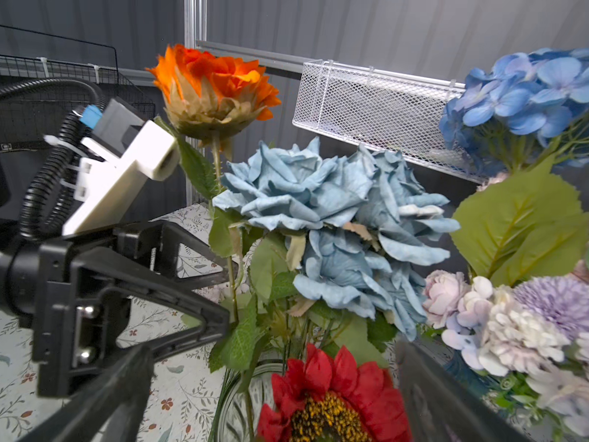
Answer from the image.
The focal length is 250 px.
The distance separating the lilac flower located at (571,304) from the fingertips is twenty-six centimetres.
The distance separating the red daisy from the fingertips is seven centimetres.
